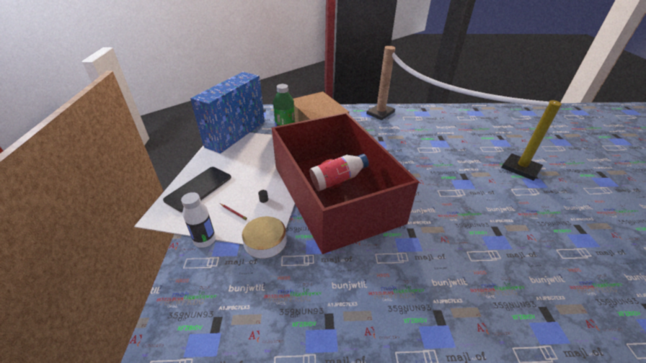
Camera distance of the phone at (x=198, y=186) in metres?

0.751

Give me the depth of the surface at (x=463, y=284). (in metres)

0.570

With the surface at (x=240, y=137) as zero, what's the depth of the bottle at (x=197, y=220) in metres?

-0.343

